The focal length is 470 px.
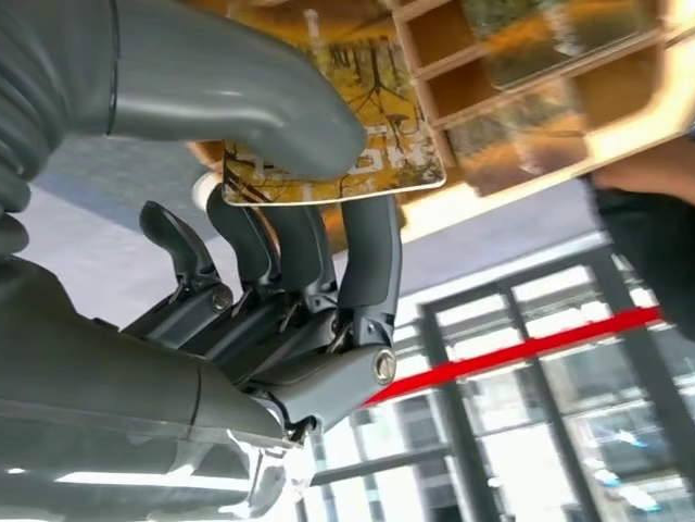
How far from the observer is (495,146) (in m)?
0.222

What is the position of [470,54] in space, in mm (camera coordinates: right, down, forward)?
(50, -83, 192)

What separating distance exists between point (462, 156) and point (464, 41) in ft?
0.176

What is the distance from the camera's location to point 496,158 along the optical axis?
0.224m

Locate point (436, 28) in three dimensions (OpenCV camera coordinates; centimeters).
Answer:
(3.6, -9.6, 19.5)

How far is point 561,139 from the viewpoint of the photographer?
214mm

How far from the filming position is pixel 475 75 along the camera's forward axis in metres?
0.208

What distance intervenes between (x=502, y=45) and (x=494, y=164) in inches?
2.08

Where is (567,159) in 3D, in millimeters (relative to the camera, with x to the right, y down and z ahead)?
(99, -46, 215)

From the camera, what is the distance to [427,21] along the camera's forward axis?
19.8 centimetres

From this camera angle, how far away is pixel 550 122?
8.41 inches

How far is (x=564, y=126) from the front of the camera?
0.213 metres

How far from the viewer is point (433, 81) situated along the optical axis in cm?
21.6

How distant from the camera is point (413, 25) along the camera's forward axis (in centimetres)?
20.0
